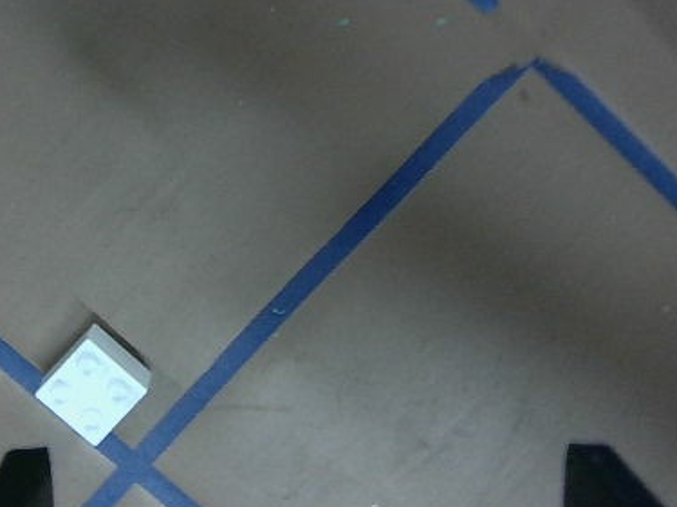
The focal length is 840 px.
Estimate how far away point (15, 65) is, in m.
0.325
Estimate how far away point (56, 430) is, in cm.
34.5
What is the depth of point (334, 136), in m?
0.334
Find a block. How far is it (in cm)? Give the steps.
Pixel: (100, 379)
Edges: (63, 420), (127, 350)
Span in the image = √((127 - 63)² + (420 - 350)²) = 95 px
Actual span ≈ 3.9 cm
Distance from the camera = focal length · actual span / span in the image = 840 · 3.9 / 95 = 34.5 cm
